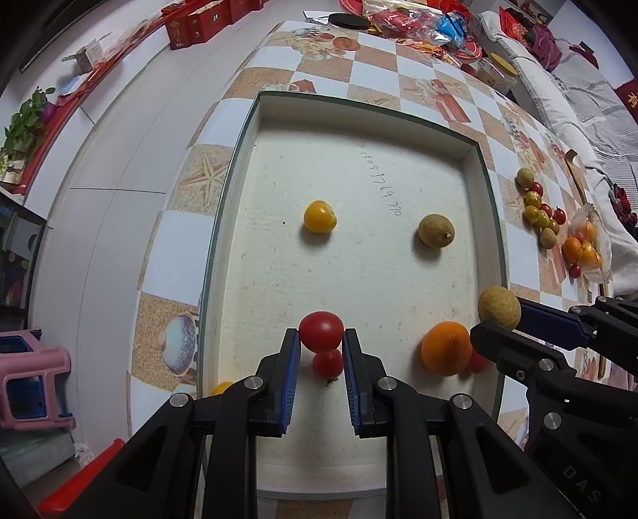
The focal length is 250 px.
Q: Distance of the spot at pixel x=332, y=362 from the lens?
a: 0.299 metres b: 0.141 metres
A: b
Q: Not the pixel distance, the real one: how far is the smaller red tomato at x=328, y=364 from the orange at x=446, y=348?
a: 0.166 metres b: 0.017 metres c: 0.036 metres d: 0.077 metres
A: d
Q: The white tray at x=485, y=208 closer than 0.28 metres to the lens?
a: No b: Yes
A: b
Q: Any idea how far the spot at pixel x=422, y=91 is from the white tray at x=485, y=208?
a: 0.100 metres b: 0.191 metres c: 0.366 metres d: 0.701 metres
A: b
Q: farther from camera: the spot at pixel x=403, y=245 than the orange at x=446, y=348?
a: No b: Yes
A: b
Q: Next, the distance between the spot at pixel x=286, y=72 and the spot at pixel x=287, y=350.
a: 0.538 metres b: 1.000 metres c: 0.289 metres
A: c
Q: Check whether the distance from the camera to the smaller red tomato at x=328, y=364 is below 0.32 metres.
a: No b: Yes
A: b
